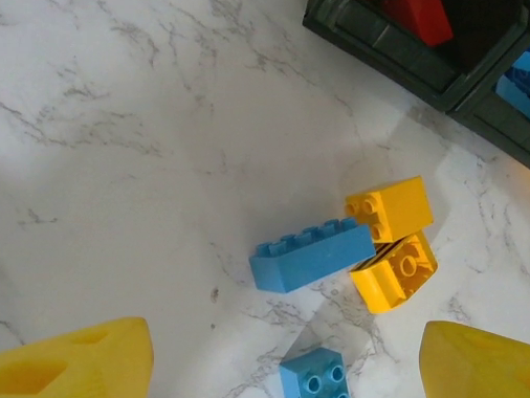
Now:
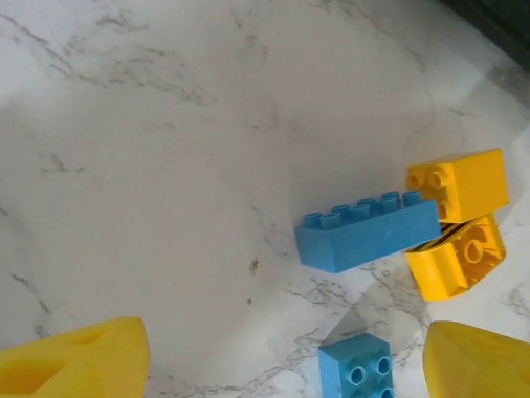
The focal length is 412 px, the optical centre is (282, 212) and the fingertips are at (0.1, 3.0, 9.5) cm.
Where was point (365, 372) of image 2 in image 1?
[320, 381]
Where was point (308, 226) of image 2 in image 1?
[260, 255]
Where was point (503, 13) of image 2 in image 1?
[409, 65]
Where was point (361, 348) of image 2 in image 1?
[317, 360]
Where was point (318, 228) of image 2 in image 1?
[268, 256]
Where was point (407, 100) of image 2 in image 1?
[339, 139]
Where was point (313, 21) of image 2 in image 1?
[252, 80]
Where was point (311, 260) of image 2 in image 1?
[265, 284]
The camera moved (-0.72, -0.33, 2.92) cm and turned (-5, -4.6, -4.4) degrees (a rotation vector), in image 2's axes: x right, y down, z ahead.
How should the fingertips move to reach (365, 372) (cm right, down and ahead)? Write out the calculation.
Same point in image 1: (320, 381)
Lens distortion: small
With the camera's turn undone = (320, 381) rotated by (5, 4.6, 4.4) degrees = (340, 345)
Parallax in y = 345 − 372 = -27 px
Pixels from centre = 345 − 212 = 133 px
Depth = (focal length × move down − pixels from centre × move ahead) / parallax = (412 × (-0.33) − 133 × 2.92) / (-27) = (-135.96 − 388.36) / (-27) = -524.32 / (-27) = 19.4 cm
Right of the camera = (x − centre x) × depth / focal length = (365 − 282) × 19.4 / 412 = 3.9 cm
Down from the camera = (y − centre y) × depth / focal length = (372 − 212) × 19.4 / 412 = 7.5 cm
Offset = (right, down, depth) − fingertips = (3.9, 7.5, 19.4) − (0.1, 3.0, 9.5) = (3.8, 4.5, 9.9) cm
Would closing now pinch that exact spot? no
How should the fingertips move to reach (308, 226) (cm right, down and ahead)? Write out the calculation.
Same point in image 1: (260, 255)
Lens distortion: small
With the camera's turn undone = (260, 255) rotated by (5, 4.6, 4.4) degrees = (291, 218)
Parallax in x = 291 − 308 = -17 px
Pixels from centre = 291 − 282 = 9 px
Depth = (focal length × move right − pixels from centre × move ahead) / parallax = (412 × (-0.72) − 9 × 2.92) / (-17) = (-296.64 − 26.28) / (-17) = -322.92 / (-17) = 19.0 cm
Right of the camera = (x − centre x) × depth / focal length = (308 − 282) × 19.0 / 412 = 1.2 cm
Down from the camera = (y − centre y) × depth / focal length = (226 − 212) × 19.0 / 412 = 0.6 cm
Offset = (right, down, depth) − fingertips = (1.2, 0.6, 19.0) − (0.1, 3.0, 9.5) = (1.1, -2.4, 9.5) cm
Would closing now pinch that exact spot? no
